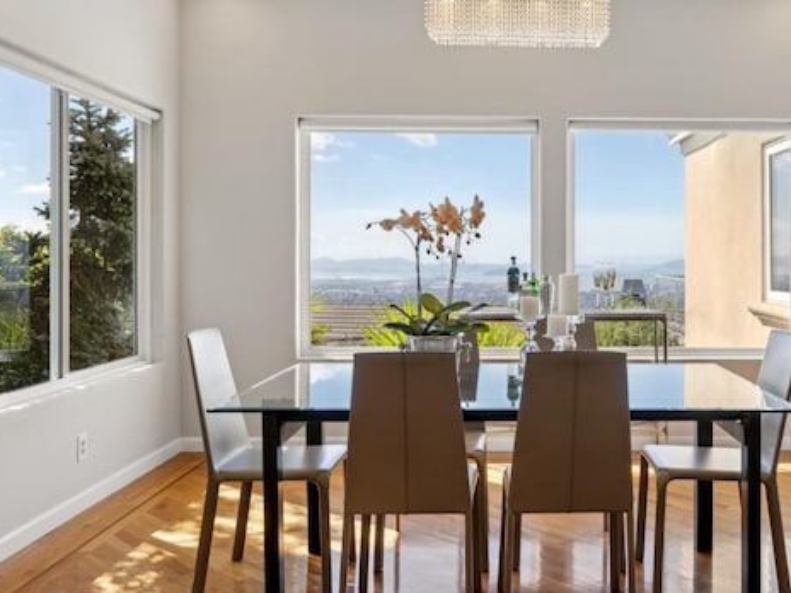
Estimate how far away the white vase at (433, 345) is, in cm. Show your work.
Endpoints: (407, 342), (459, 344)
Actual span ≈ 18.9 cm
Span in pixels = sqrt((459 - 407)^2 + (344 - 342)^2) = 52 px
Focal length ≈ 830 px
Distance = focal length * actual span / span in pixels = 830 * 18.9 / 52 = 301.7 cm
